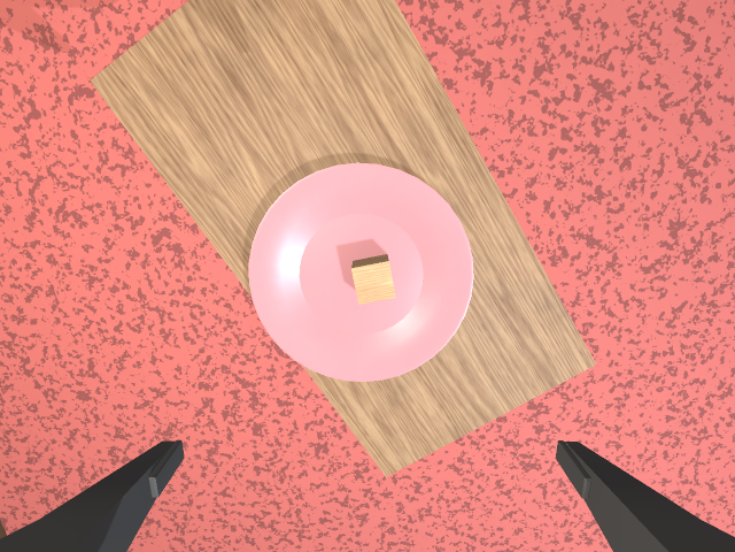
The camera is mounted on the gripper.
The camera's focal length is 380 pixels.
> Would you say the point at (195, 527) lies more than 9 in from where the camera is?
Yes
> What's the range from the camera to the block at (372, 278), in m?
0.371 m
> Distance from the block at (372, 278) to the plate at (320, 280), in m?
0.068 m
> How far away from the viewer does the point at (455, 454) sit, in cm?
46.8 cm
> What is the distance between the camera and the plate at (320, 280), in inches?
16.2 in
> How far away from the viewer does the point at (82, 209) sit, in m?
0.402 m
